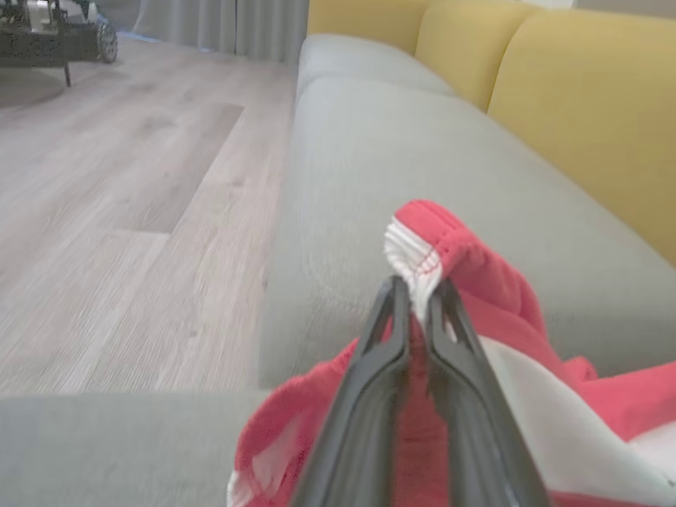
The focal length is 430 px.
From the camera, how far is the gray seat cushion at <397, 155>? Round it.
I'd say 28 inches.

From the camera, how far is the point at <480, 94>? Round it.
I'd say 56 inches.

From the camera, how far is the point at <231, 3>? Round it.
I'd say 125 inches.

